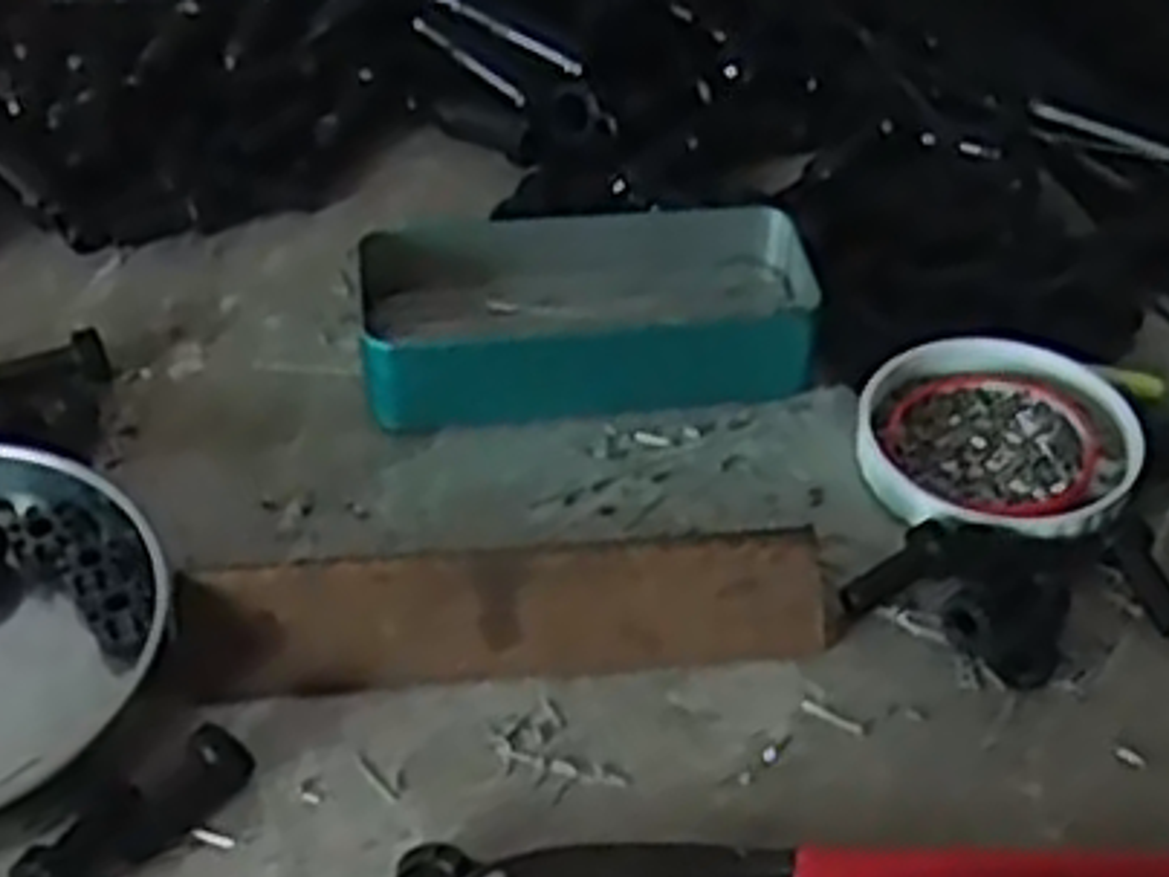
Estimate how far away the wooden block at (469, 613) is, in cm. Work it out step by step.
Edges: (179, 638), (835, 593)
Physical size ≈ 18.5 cm
Size in the image = √((835 - 179)² + (638 - 593)²) = 658 px
Focal length ≈ 1660 px
Depth = focal length · physical size / size in the image = 1660 · 18.5 / 658 = 46.7 cm
